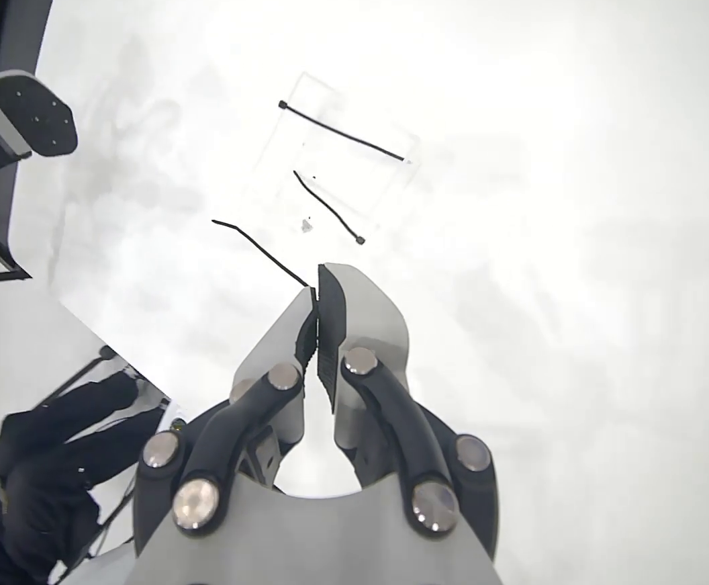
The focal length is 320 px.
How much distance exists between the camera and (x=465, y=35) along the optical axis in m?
0.210

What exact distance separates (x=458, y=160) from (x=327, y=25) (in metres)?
0.150

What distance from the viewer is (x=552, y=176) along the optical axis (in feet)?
0.696

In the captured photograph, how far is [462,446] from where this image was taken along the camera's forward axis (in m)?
0.072

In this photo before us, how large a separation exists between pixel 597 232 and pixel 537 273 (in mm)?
44

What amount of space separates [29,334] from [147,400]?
798 mm

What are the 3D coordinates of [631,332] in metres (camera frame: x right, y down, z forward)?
(0.176, 0.027, 0.214)

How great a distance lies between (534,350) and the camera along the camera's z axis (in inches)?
9.18

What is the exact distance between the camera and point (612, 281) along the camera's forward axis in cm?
21.3

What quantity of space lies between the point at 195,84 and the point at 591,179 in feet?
1.077

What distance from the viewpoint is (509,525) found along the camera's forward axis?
25.5 centimetres

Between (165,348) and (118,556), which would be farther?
(118,556)

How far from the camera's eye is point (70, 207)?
34.2 centimetres

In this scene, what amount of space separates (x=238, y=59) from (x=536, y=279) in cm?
29.7

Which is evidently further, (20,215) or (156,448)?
(20,215)

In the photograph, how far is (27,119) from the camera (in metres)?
0.182

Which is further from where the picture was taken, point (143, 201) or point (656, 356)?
point (143, 201)

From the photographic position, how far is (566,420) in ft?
0.767

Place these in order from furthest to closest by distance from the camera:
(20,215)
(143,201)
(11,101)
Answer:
(20,215), (143,201), (11,101)

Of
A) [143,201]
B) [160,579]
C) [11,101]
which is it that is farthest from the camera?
[143,201]

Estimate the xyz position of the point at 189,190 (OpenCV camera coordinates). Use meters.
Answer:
(-0.160, -0.094, 0.293)

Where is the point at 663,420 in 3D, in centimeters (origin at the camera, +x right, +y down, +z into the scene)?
(19.8, 8.3, 21.6)

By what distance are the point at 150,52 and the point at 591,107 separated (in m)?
0.380
